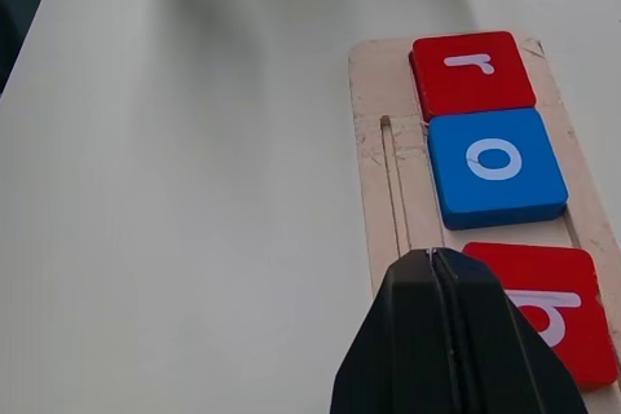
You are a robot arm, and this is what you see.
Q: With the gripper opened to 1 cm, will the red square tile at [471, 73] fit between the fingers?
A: No.
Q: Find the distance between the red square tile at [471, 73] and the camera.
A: Roughly 14.9 cm.
